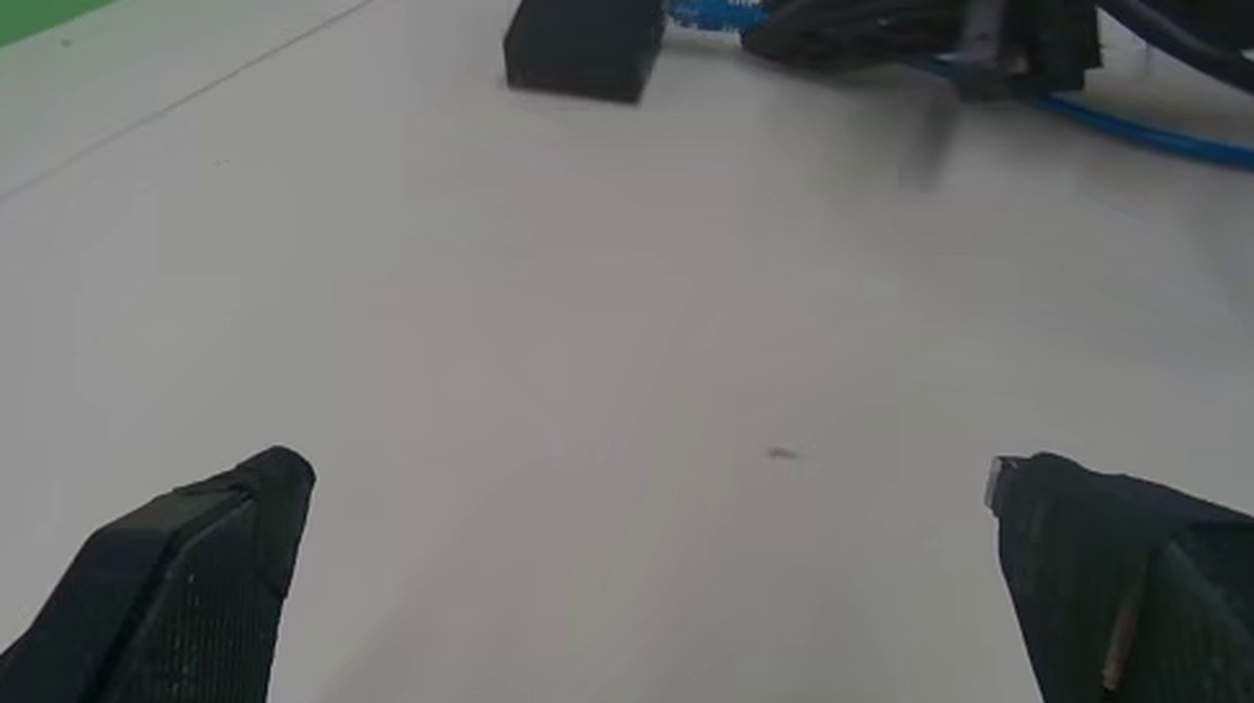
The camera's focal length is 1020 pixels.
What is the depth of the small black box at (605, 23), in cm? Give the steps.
Physical size ≈ 4.6 cm
Endpoints: (520, 11), (660, 31)
Size in the image = sqrt((660 - 520)^2 + (31 - 11)^2) = 141 px
Distance from the camera = focal length * physical size / size in the image = 1020 * 4.6 / 141 = 33.3 cm
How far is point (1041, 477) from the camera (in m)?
0.090
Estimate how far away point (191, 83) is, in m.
0.325
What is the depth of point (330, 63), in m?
0.335
